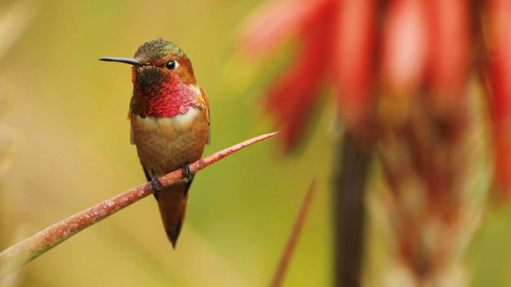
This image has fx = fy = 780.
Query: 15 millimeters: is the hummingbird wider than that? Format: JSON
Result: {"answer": true}
